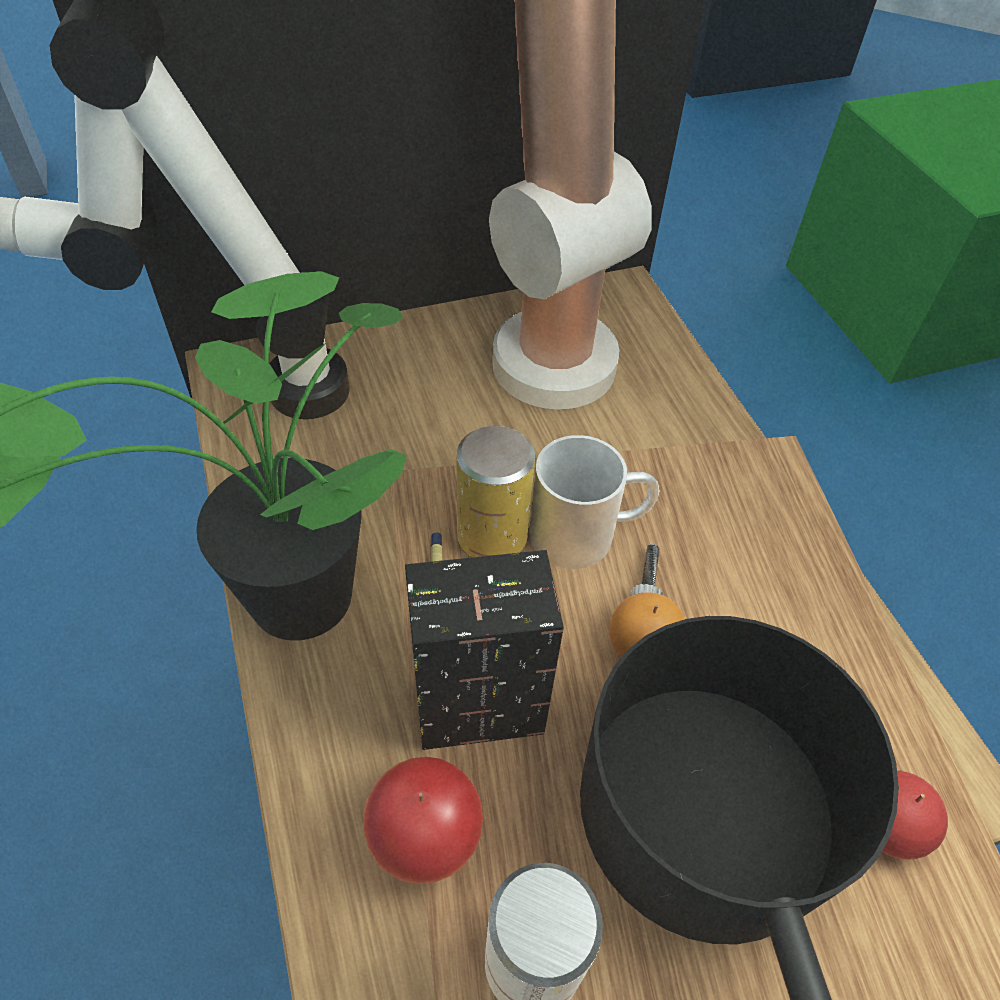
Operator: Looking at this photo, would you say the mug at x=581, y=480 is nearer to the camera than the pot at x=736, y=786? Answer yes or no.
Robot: No.
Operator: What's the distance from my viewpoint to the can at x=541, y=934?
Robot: 486 mm.
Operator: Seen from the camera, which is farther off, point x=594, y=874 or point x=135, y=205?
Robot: Point x=135, y=205.
